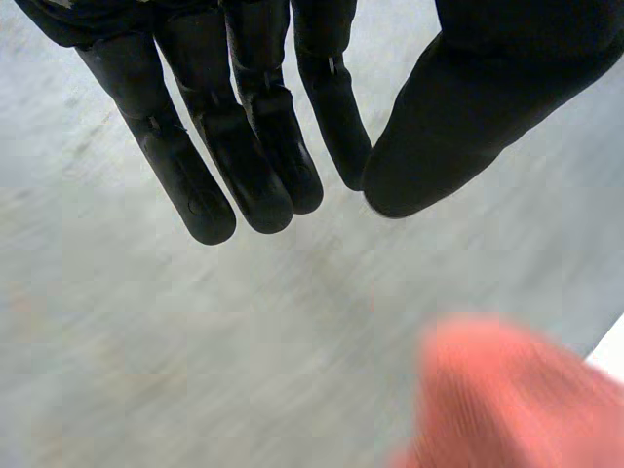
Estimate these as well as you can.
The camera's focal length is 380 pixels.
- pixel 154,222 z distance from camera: 22 in
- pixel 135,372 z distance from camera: 20 in
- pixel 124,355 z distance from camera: 20 in
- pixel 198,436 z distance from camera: 20 in
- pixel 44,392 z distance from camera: 19 in
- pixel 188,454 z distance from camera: 19 in
